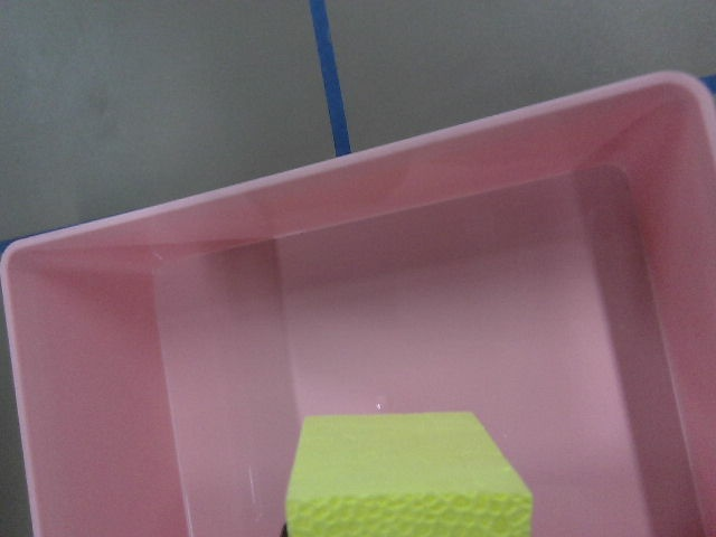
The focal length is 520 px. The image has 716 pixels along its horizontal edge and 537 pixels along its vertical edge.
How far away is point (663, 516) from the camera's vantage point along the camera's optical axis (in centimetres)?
26.2

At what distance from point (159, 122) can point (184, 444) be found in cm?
22.4

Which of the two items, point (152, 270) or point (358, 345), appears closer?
point (358, 345)

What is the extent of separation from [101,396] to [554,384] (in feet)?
0.859

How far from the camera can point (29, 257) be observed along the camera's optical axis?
278 mm

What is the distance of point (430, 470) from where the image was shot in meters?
0.111

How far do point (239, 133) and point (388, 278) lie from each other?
0.460 ft

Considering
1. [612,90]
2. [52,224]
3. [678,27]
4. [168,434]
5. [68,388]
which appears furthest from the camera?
[52,224]

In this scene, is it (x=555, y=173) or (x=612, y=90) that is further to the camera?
(x=555, y=173)

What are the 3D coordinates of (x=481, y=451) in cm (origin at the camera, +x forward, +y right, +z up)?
(11.8, 2.8, -4.2)

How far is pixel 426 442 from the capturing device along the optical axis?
0.125 metres

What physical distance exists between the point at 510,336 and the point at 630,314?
0.061 m

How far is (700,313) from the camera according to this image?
0.209 metres

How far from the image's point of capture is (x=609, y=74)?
274 mm

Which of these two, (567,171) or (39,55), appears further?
(39,55)

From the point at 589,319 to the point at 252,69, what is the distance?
0.845 ft

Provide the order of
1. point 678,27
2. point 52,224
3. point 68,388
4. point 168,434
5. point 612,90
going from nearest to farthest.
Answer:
point 612,90, point 678,27, point 68,388, point 168,434, point 52,224

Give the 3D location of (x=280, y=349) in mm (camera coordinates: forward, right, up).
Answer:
(330, -50, -53)

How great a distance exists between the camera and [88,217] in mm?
381

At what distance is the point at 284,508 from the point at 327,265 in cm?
15.7

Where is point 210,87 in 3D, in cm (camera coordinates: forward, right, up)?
(35.0, -10.0, 12.1)

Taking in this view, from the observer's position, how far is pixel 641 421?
0.265 meters

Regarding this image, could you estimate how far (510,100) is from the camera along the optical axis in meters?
0.289
